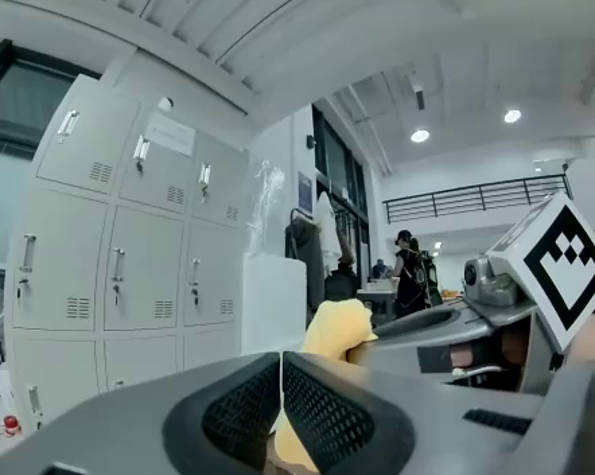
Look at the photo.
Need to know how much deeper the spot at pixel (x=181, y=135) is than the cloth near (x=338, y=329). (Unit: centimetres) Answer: 65 cm
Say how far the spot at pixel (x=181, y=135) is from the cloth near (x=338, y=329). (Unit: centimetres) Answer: 100 cm
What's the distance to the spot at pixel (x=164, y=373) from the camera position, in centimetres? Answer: 59 cm
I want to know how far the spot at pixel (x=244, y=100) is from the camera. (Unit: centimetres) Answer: 173 cm
